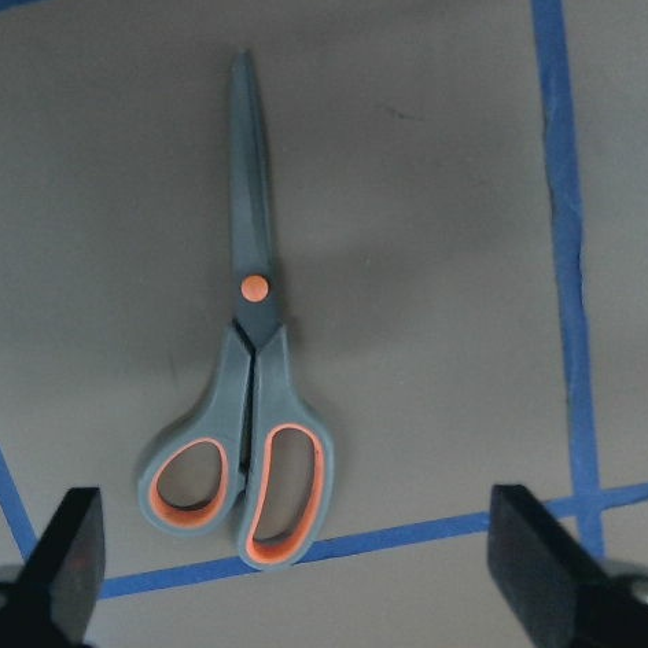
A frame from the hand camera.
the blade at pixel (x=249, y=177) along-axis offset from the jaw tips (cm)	8.2
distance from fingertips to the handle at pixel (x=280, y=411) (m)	0.094
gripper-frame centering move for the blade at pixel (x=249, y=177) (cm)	1.0 left, 10.1 up
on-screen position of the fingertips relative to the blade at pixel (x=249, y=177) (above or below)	below
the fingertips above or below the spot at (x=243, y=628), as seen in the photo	above
